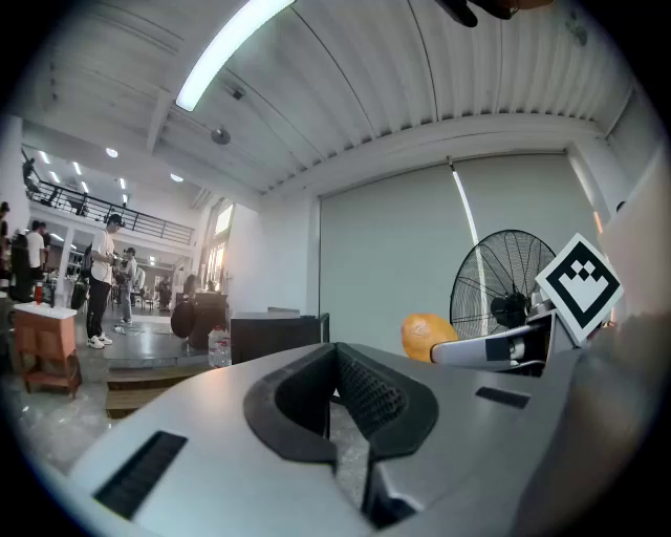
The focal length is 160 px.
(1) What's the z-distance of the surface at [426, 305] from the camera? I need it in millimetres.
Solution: approximately 1470 millimetres
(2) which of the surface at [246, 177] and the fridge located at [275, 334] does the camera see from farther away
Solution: the surface at [246, 177]
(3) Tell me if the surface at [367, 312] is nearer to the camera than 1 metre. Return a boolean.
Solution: false
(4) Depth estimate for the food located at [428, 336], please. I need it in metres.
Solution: approximately 0.168 metres
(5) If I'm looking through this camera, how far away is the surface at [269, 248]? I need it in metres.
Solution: approximately 2.520 metres
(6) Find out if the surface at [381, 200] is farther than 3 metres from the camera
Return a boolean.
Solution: false
